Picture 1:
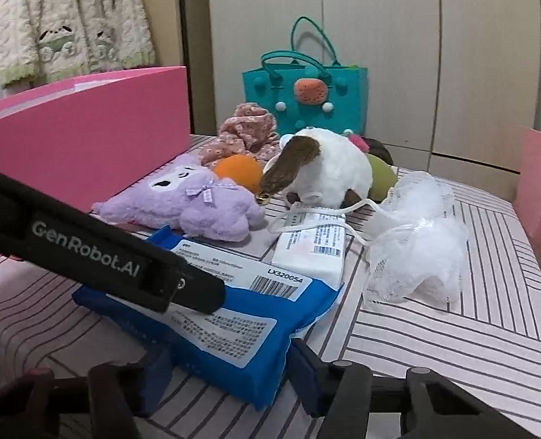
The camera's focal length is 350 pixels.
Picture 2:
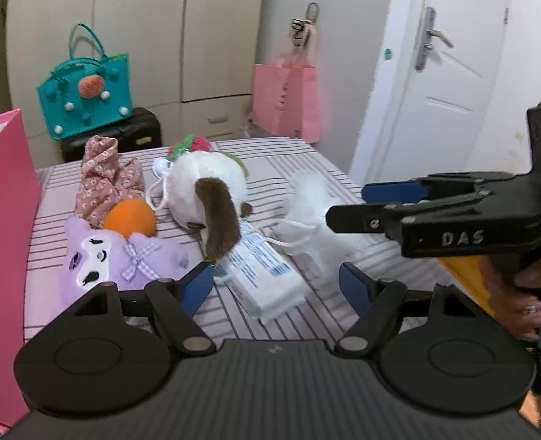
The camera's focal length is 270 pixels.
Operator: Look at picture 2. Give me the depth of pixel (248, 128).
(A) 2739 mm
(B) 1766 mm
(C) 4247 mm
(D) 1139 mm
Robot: D
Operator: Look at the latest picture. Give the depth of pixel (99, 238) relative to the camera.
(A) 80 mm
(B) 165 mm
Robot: B
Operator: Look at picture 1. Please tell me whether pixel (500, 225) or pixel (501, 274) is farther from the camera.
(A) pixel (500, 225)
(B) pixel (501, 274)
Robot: A
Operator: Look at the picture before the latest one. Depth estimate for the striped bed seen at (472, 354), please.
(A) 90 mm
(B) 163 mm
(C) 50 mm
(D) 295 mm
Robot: B
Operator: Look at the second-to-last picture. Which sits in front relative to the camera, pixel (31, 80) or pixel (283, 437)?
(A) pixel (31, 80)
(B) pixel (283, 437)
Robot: B
